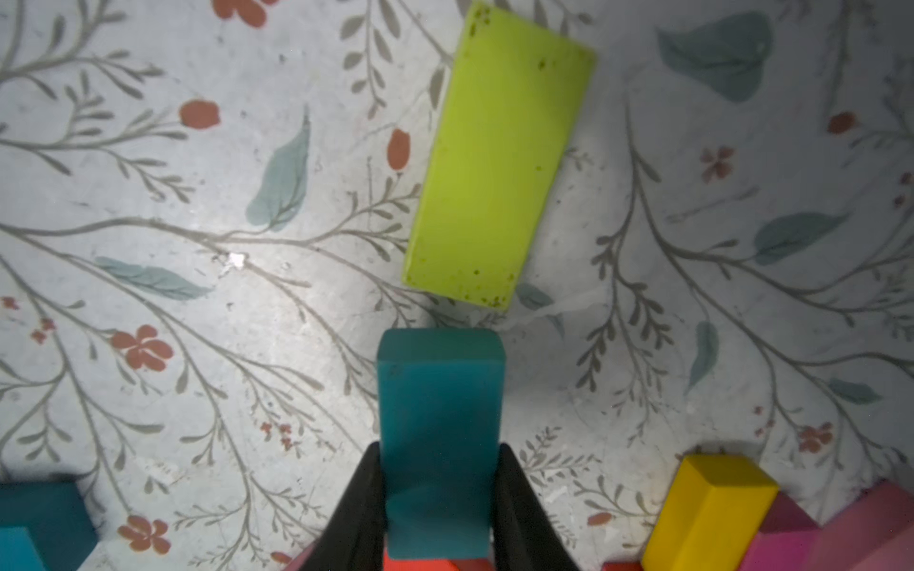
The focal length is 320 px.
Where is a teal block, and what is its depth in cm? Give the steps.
Pixel: (439, 502)
Edges: (381, 444), (498, 443)
Apparent span = √((498 - 381)² + (444 - 443)²) = 117 px
Physical span ≈ 2.8 cm
Depth = focal length × physical span / apparent span = 320 × 2.8 / 117 = 7.7 cm
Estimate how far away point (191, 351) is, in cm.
9.7
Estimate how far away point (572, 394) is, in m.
0.115
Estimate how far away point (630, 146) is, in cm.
9.1
